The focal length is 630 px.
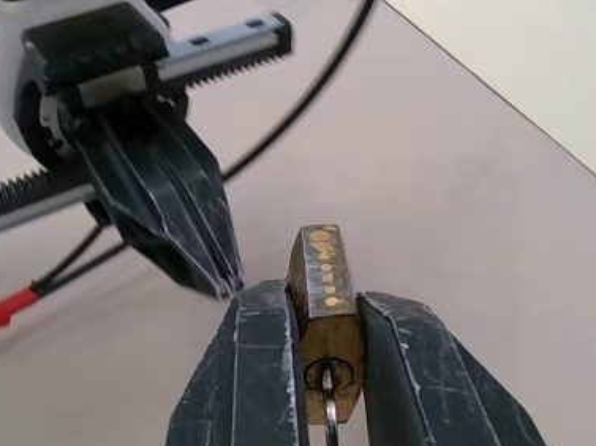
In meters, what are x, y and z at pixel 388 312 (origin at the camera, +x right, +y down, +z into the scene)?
(0.012, 0.012, 0.085)

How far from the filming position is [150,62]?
0.18 m

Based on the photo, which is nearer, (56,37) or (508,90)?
(56,37)

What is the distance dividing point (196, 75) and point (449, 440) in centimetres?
14.9

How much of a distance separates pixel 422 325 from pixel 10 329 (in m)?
0.30

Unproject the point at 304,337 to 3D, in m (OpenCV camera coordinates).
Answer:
(0.001, 0.017, 0.092)

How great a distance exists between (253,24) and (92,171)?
0.07 metres

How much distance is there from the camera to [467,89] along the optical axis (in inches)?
15.62

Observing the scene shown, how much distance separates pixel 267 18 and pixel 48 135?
77mm

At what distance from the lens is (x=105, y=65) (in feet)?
0.55

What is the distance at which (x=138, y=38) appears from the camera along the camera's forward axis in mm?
175

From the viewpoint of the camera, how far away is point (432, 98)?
0.40 m

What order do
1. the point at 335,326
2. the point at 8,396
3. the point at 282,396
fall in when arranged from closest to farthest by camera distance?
the point at 282,396 → the point at 335,326 → the point at 8,396

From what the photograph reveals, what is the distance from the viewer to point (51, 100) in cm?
17.9

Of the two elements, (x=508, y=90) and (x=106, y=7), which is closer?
(x=106, y=7)

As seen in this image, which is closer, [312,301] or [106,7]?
[312,301]

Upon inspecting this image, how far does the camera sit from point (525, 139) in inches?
13.80

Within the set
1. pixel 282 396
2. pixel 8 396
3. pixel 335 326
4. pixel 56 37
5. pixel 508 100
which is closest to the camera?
pixel 282 396

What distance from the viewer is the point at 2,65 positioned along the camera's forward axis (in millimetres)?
185

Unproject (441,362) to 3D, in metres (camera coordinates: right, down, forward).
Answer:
(0.017, 0.017, 0.073)

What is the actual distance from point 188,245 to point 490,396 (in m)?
0.10

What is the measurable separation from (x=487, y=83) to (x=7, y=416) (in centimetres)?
33.0

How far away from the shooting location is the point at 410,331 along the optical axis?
0.08m
